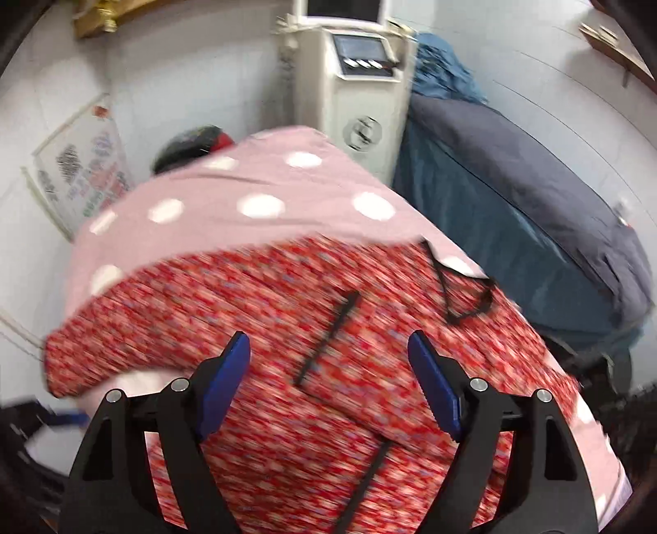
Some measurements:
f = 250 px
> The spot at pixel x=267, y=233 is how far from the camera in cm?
38.7
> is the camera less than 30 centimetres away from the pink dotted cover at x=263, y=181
no
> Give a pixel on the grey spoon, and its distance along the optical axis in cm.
no grey spoon visible
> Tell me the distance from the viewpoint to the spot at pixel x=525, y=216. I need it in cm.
66.0
